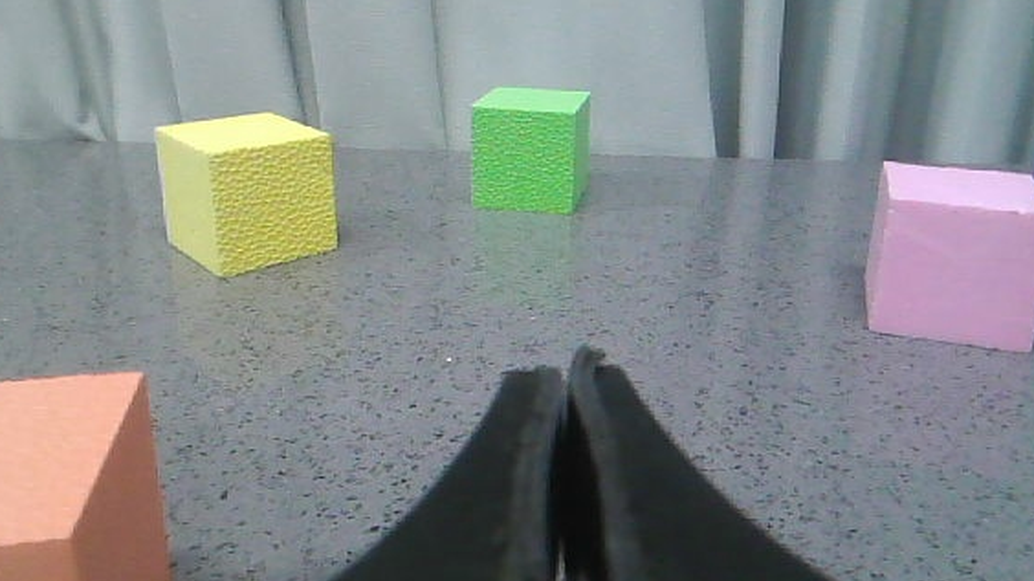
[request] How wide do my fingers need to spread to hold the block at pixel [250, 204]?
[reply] 8.4 centimetres
